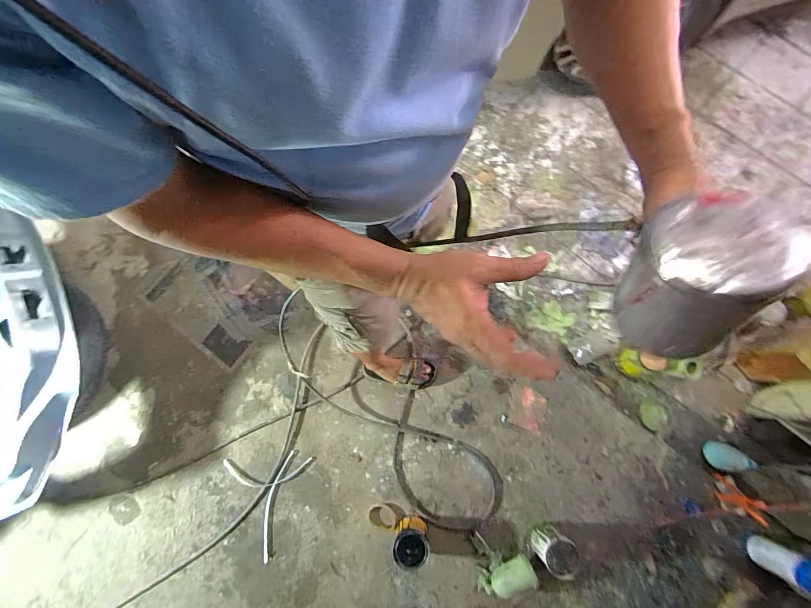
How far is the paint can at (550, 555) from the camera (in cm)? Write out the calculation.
Edge pixels: (533, 527), (575, 578)
Physical size: about 20.2 cm
Apparent size = sqrt((575 - 533)^2 + (578 - 527)^2) = 66 px
Focal length: about 360 px
Distance = focal length * physical size / apparent size = 360 * 20.2 / 66 = 110.2 cm
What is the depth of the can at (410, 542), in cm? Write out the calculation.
Edge pixels: (410, 515), (410, 570)
Physical size: about 16.9 cm
Apparent size = 570 - 515 = 55 px
Distance = focal length * physical size / apparent size = 360 * 16.9 / 55 = 110.6 cm
